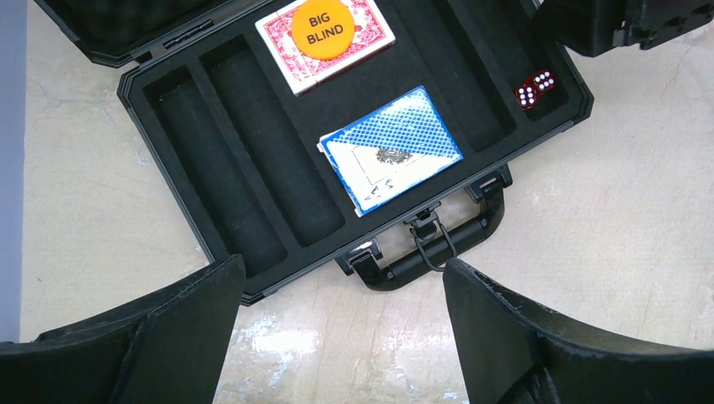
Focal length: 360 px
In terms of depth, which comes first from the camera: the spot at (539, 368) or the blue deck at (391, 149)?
the spot at (539, 368)

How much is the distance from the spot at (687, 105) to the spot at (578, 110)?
0.151 metres

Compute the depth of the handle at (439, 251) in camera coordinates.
0.318 metres

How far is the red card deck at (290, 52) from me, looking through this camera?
0.281 metres

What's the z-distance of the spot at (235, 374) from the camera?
0.336 metres

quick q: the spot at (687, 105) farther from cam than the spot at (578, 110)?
yes

